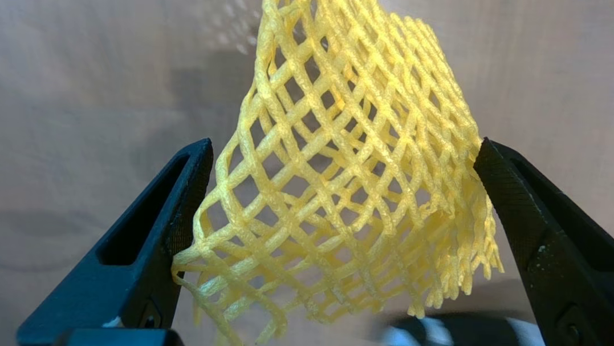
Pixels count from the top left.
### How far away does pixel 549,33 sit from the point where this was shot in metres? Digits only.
0.237

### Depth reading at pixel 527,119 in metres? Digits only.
0.262

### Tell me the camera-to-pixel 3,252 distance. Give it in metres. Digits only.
0.244

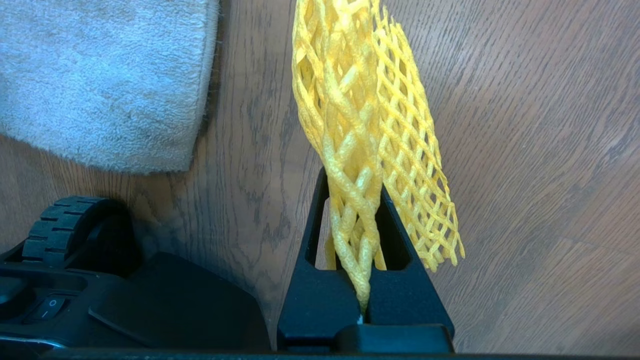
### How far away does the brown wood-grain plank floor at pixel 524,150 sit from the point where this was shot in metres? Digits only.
0.410

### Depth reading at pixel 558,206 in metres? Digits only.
0.446

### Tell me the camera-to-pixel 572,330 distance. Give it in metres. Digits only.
0.557

